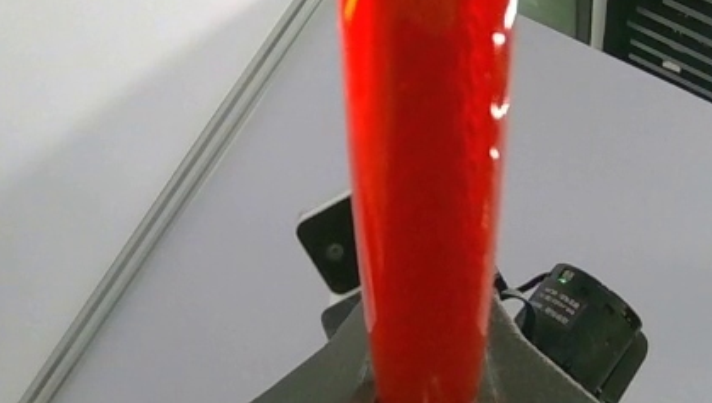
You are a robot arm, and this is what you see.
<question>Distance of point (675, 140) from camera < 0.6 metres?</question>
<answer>no</answer>
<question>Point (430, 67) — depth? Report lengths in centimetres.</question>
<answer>5.5 centimetres</answer>
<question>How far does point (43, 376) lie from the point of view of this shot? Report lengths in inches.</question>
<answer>41.6 inches</answer>
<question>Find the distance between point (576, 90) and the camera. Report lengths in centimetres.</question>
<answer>94.5 centimetres</answer>
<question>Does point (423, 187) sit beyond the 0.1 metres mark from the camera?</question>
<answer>no</answer>
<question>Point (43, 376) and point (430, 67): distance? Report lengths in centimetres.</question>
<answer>111.8 centimetres</answer>
